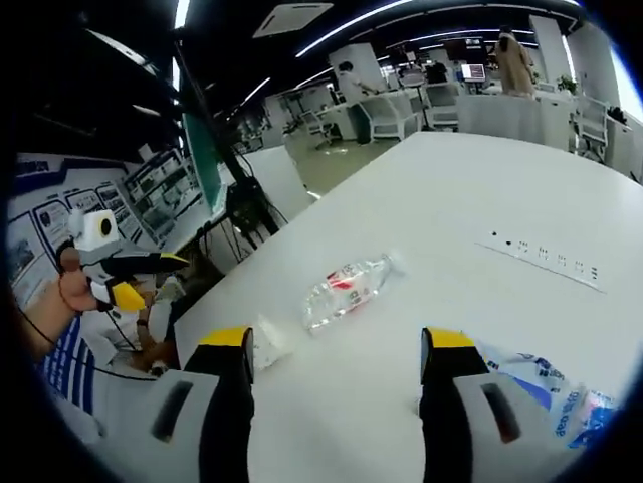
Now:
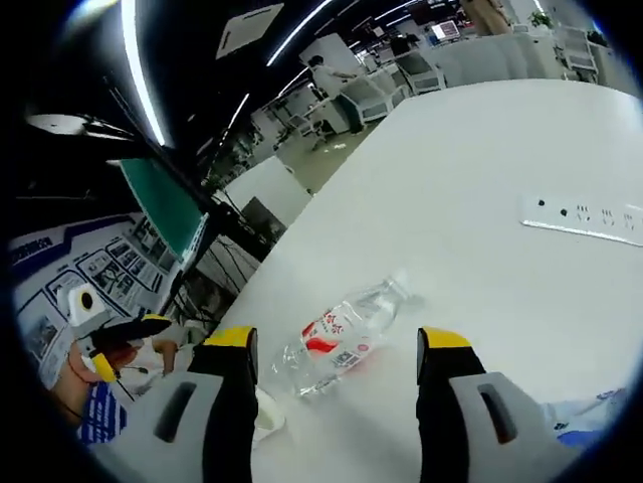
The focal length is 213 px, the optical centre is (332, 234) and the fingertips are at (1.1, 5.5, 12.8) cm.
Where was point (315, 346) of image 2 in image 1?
[335, 284]
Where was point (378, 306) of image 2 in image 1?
[379, 267]
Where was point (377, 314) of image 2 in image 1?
[378, 272]
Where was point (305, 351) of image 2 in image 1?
[325, 287]
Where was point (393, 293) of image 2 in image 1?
[388, 263]
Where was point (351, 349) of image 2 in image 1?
[358, 290]
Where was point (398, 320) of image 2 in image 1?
[385, 284]
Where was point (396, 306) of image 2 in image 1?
[387, 273]
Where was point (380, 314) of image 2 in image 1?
[379, 273]
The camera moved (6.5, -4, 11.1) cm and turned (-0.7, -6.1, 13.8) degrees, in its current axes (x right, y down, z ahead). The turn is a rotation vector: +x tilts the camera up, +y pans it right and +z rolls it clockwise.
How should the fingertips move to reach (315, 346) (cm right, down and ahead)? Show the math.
Match in image 1: (335, 284)
Lens distortion: too large to triangulate
Estimated depth ≈ 16.7 cm
Right of the camera ≈ -1.5 cm
Down from the camera ≈ 9.8 cm
From the fingertips = (right, down, depth) − fingertips = (-1.5, 9.8, 16.7) − (1.1, 5.5, 12.8) = (-2.6, 4.3, 3.9) cm
Is that point where the fingertips would close? no
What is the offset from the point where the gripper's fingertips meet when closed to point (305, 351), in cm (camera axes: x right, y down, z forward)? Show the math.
Match in image 1: (325, 287)
Lens distortion: too large to triangulate
Estimated depth ≈ 16.9 cm
Right of the camera ≈ -2.4 cm
Down from the camera ≈ 10.5 cm
From the fingertips = (right, down, depth) − fingertips = (-2.4, 10.5, 16.9) − (1.1, 5.5, 12.8) = (-3.5, 5.0, 4.1) cm
Is that point where the fingertips would close? no
